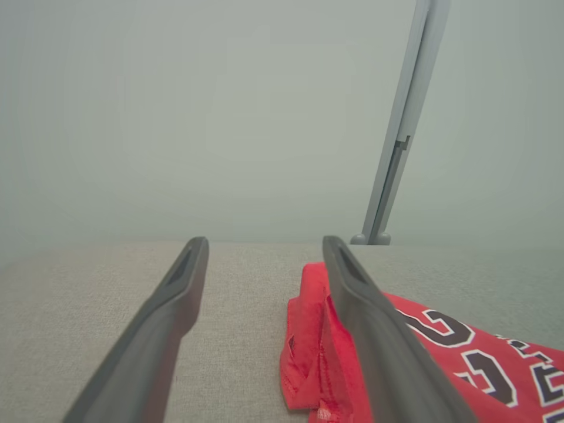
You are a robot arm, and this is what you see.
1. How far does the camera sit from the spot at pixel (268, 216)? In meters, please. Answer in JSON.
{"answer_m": 0.730}
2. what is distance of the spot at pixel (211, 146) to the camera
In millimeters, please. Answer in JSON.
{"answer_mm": 638}
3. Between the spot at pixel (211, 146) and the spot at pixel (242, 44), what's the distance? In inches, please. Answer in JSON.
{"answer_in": 8.3}
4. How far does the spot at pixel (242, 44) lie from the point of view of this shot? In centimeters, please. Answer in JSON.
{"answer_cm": 57.0}
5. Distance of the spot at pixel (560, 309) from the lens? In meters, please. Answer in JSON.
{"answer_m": 0.350}
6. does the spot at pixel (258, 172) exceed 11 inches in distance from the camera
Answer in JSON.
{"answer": true}
